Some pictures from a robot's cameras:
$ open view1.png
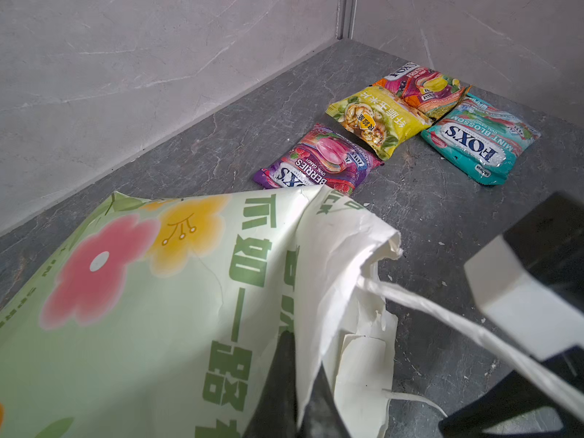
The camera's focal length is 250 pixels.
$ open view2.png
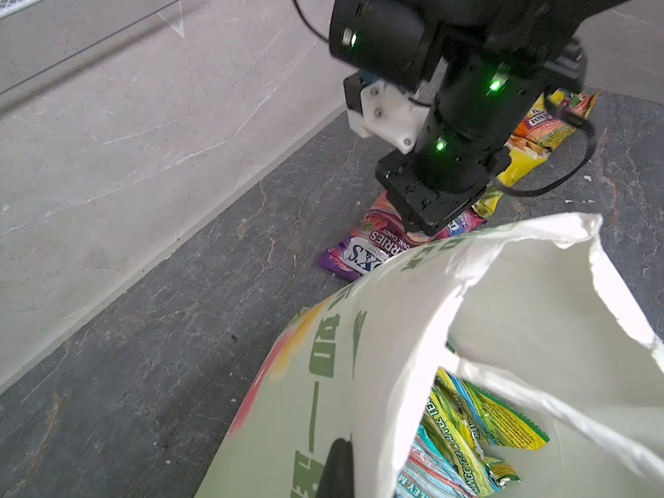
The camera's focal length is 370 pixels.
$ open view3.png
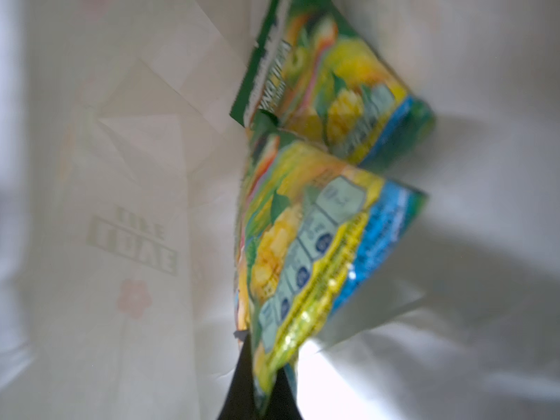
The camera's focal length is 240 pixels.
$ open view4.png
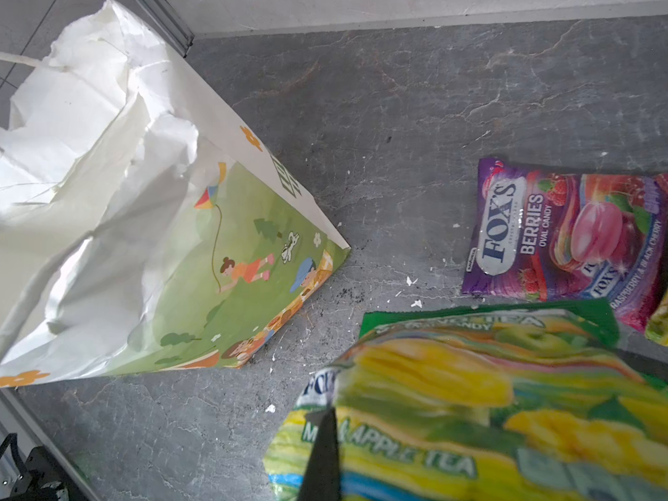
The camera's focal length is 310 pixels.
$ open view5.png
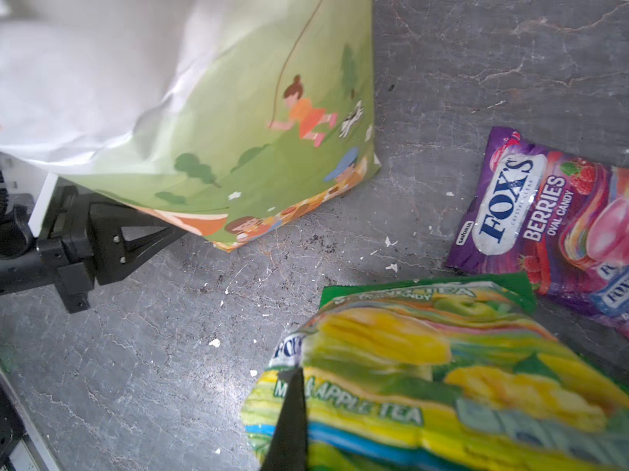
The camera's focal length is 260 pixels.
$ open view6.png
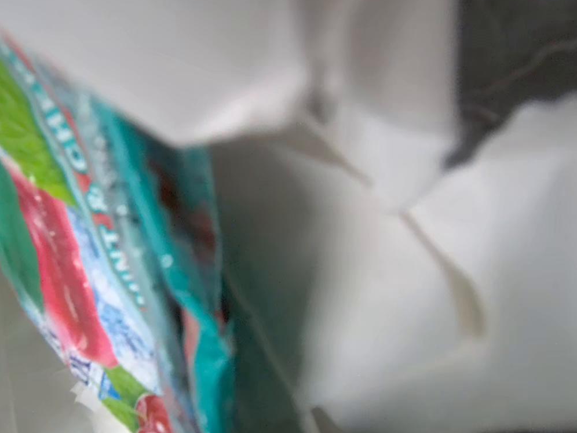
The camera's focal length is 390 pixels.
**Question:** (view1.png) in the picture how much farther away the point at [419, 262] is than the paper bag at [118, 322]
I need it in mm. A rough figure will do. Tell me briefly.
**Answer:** Around 183 millimeters, I think.

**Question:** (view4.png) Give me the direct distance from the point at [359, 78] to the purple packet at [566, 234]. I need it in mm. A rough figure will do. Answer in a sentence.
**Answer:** My estimate is 334 millimeters.

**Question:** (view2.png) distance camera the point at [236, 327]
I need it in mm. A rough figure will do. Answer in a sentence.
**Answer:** It's 426 millimeters away.

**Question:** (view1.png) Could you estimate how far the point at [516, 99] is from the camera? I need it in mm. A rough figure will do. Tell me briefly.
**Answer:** 498 millimeters or so.

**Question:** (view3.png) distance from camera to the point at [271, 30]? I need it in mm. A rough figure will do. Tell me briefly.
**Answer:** Around 173 millimeters.

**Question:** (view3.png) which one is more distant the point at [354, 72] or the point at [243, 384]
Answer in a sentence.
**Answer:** The point at [354, 72] is more distant.

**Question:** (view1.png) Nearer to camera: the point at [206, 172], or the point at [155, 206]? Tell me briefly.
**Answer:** The point at [155, 206], I think.

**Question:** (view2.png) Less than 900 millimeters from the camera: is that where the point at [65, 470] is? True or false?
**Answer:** True

